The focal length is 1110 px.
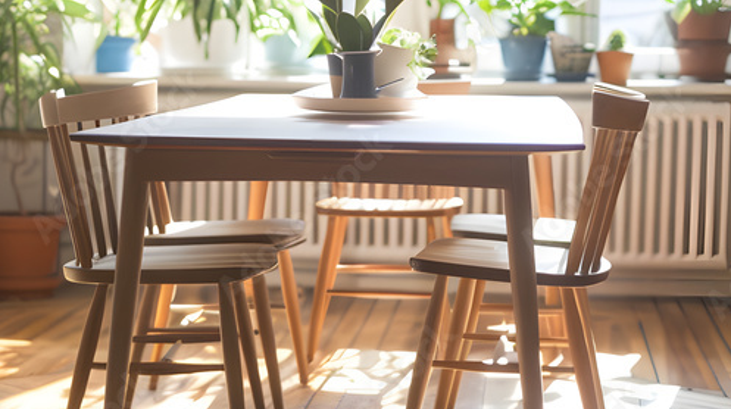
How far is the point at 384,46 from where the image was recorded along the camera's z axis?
2.68 meters

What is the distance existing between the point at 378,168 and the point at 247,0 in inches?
88.1

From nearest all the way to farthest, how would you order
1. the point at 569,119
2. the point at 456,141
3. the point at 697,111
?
1. the point at 456,141
2. the point at 569,119
3. the point at 697,111

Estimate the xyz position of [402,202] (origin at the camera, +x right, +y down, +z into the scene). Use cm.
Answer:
(11, -1, 340)

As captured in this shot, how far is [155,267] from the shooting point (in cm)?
238

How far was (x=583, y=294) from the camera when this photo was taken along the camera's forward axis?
2454 millimetres

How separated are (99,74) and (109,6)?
270mm

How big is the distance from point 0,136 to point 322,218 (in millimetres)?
1224

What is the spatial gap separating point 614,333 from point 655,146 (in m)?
0.74

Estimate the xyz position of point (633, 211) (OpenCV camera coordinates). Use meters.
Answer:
(0.98, 0.03, 4.03)

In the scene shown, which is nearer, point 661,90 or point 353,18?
point 353,18

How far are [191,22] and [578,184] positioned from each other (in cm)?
163

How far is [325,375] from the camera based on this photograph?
3219 mm

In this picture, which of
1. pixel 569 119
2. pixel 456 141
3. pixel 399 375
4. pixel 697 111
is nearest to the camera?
pixel 456 141

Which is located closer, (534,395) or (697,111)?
(534,395)

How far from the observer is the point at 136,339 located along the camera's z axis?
2478 mm

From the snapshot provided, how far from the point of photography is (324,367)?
3.31 metres

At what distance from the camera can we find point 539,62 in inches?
163

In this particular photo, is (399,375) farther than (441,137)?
Yes

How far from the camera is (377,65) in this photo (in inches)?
104

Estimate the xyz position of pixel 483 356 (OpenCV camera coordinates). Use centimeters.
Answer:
(35, 46, 335)

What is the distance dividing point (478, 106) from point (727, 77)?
1741mm

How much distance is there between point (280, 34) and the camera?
4.34 m
